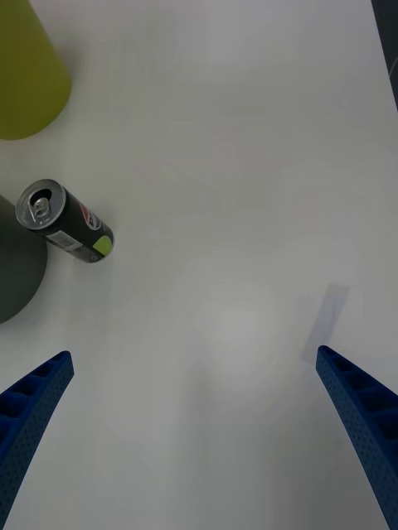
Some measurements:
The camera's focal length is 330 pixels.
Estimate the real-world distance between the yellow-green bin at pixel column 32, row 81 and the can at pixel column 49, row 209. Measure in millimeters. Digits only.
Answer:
235
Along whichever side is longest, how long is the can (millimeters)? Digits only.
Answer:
112
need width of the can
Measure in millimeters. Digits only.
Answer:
49
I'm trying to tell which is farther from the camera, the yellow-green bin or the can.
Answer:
yellow-green bin
